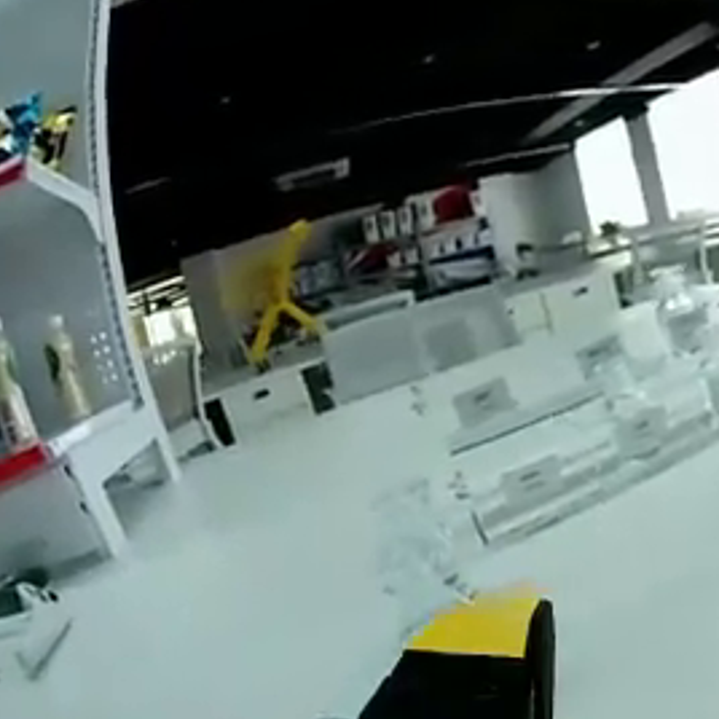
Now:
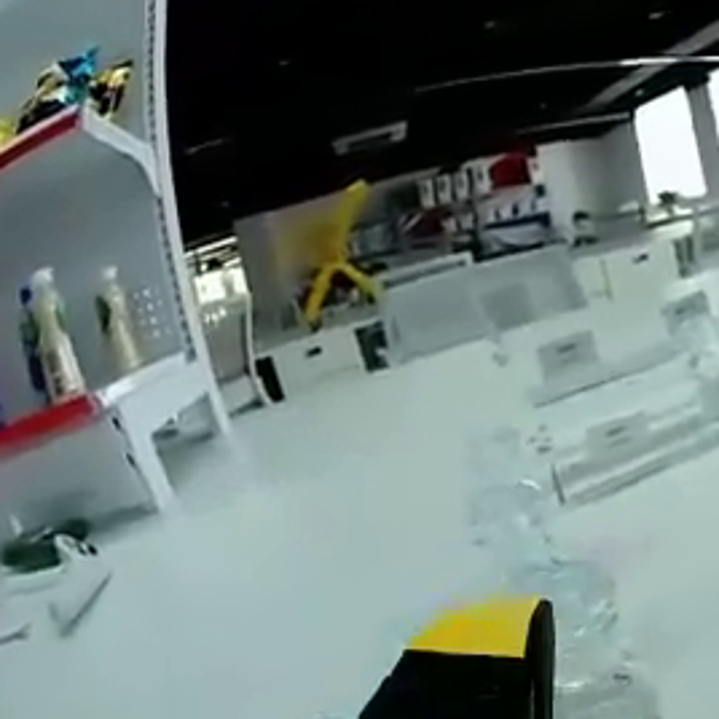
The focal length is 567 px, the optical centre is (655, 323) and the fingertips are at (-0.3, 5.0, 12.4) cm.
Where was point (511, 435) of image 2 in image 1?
[421, 486]
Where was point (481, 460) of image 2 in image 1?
[394, 510]
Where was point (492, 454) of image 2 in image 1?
[404, 504]
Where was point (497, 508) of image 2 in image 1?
[404, 557]
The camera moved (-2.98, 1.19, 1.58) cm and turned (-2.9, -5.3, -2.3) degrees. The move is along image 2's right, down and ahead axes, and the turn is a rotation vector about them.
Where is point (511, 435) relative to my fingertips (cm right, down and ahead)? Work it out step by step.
In image 1: (421, 486)
Lens distortion: too large to triangulate
Depth ≈ 32.6 cm
Right of the camera ≈ -8.6 cm
Down from the camera ≈ 6.7 cm
From the fingertips = (right, down, depth) − fingertips = (-8.6, 6.7, 32.6) − (-0.3, 5.0, 12.4) = (-8.3, 1.7, 20.2) cm
Would closing now pinch that exact spot? no
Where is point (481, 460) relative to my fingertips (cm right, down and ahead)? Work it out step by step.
In image 1: (394, 510)
Lens distortion: too large to triangulate
Depth ≈ 31.0 cm
Right of the camera ≈ -10.1 cm
Down from the camera ≈ 7.9 cm
From the fingertips = (right, down, depth) − fingertips = (-10.1, 7.9, 31.0) − (-0.3, 5.0, 12.4) = (-9.8, 2.9, 18.6) cm
Would closing now pinch that exact spot? no
